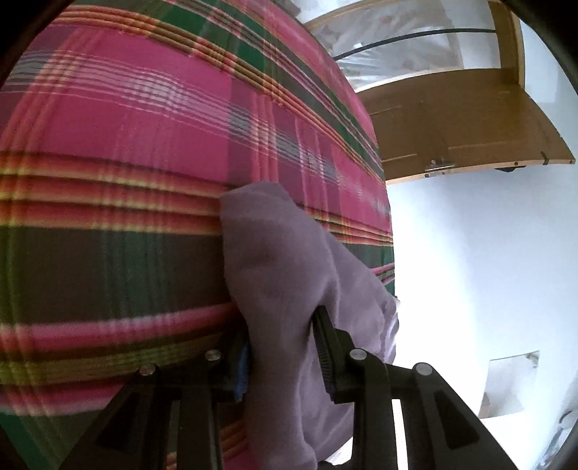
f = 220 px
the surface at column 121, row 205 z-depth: 7.5 cm
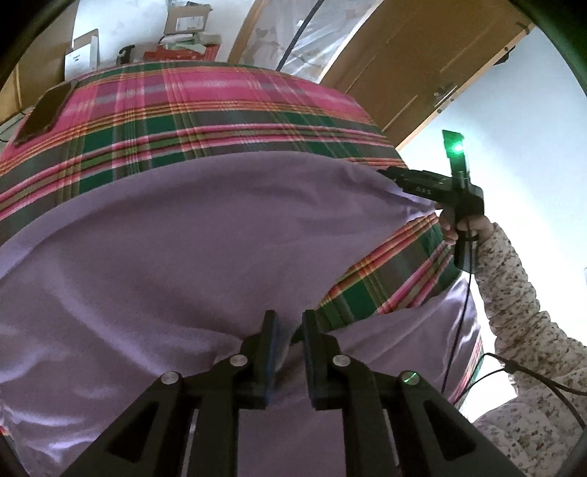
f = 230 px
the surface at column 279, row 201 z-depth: 19.9 cm
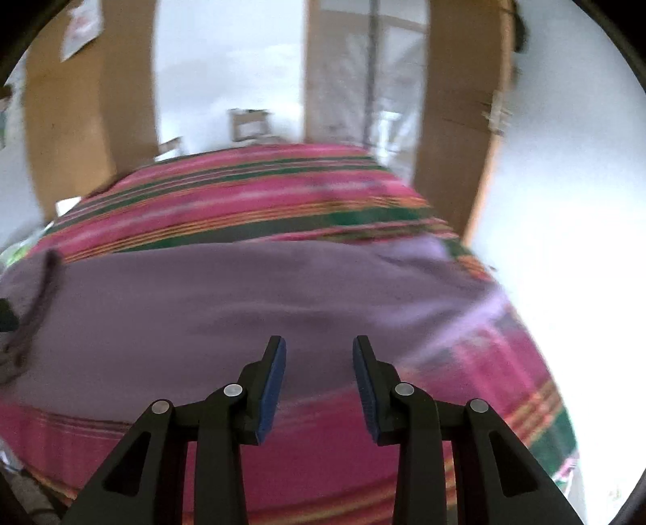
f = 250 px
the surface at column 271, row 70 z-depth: 104.1 cm
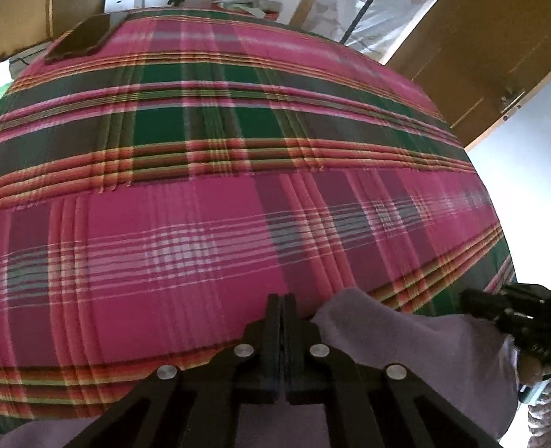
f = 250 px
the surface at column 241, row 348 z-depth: 7.8 cm
